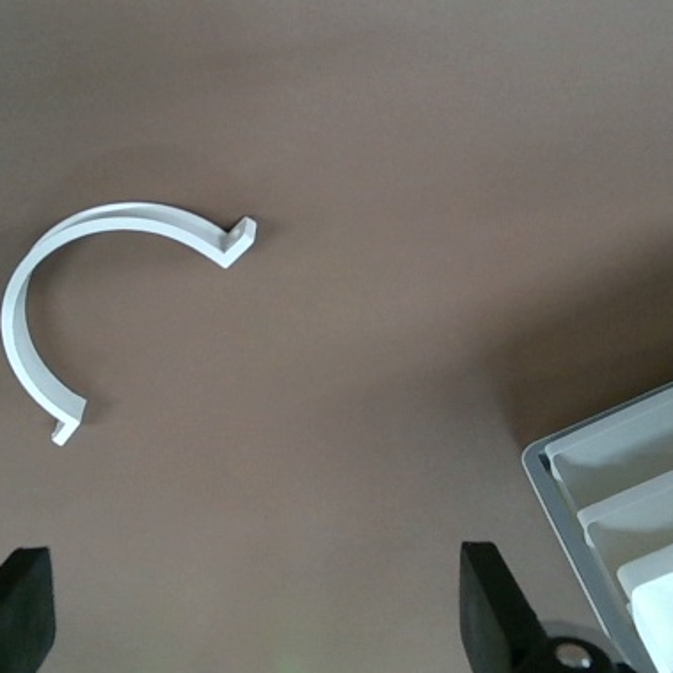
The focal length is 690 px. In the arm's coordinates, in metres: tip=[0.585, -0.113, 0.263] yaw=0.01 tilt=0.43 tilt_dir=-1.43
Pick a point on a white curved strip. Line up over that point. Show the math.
White curved strip: at (182, 226)
Where the gripper would land: (253, 178)
Gap right in the image ~ -0.042 m
Gap up in the image ~ -0.023 m
Image right, in the arm's axes = (cos(yaw), sin(yaw)) = (cos(0.01), sin(0.01)) = (1.000, 0.010)
Image up, in the arm's axes = (-sin(yaw), cos(yaw)) = (-0.010, 1.000)
Move = gap right * image right + gap up * image up = -0.042 * (1.000, 0.010) + (-0.023) * (-0.010, 1.000) = (-0.042, -0.023) m
Target = tip + move = (0.585, -0.113) + (-0.042, -0.023) = (0.543, -0.136) m
Distance to move = sqrt((-0.042)**2 + (-0.023)**2) = 0.048 m
Lined up before moving (within 0.02 m)? 0.048 >= 0.02, so no
